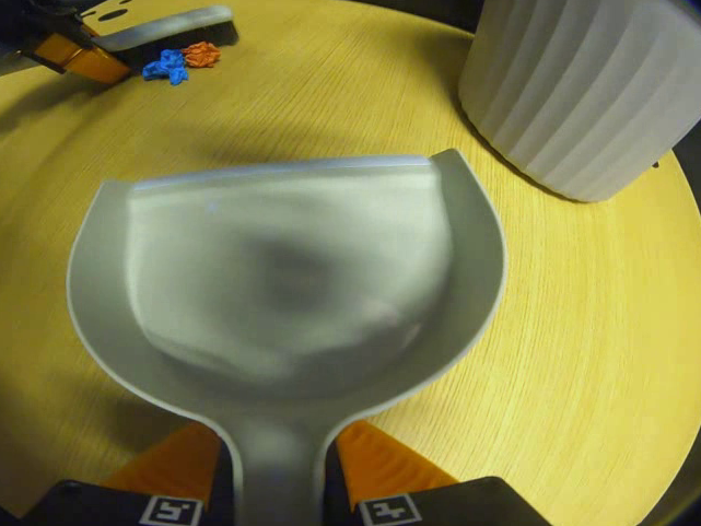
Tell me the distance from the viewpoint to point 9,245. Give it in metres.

about 0.147 metres

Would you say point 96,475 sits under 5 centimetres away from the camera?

no

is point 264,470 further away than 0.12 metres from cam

no

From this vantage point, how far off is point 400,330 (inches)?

about 6.0 inches

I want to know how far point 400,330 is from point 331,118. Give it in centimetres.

about 16.9 centimetres

